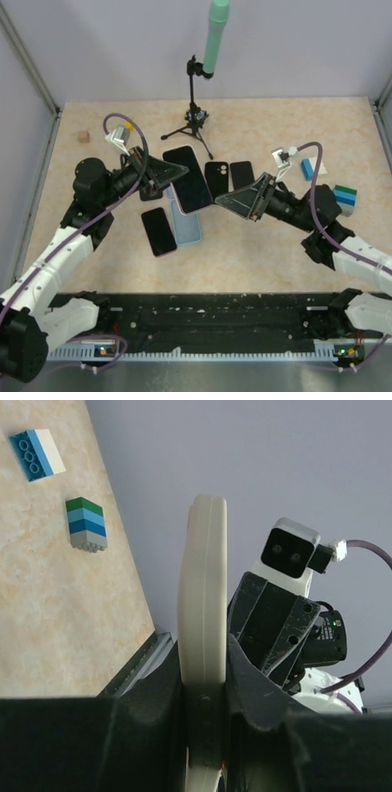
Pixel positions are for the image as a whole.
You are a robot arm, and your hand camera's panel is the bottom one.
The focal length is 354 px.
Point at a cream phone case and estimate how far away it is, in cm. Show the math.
Location: (201, 563)
Opposite edges: (177, 642), (225, 644)
Size in the image = sqrt((225 - 177)^2 + (644 - 642)^2) = 48 px
Actual size ≈ 1.3 cm
Distance from the camera = focal length * actual size / size in the image = 354 * 1.3 / 48 = 9.6 cm
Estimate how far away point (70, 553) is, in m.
0.576
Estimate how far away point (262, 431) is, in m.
0.740
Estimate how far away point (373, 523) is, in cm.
74.6
